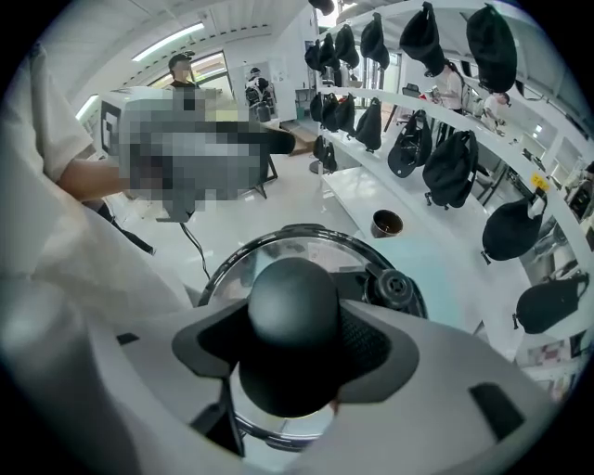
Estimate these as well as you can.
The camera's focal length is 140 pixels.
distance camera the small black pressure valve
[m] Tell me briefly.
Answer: 0.10 metres from the camera.
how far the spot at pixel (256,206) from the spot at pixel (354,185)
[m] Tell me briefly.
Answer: approx 1.09 metres
